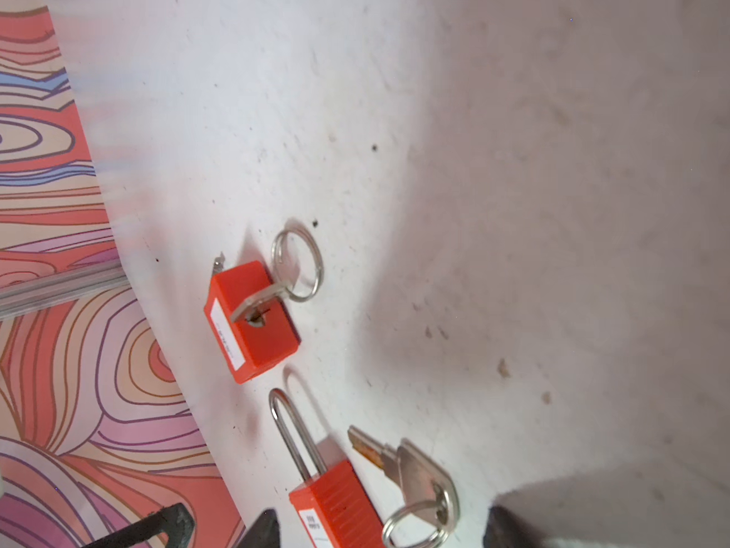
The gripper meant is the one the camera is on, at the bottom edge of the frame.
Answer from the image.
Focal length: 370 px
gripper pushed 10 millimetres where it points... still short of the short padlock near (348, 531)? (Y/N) Y
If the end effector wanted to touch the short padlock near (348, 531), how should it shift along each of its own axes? left by 10 millimetres; down by 47 millimetres; forward by 32 millimetres
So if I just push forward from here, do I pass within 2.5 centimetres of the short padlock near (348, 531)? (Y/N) N
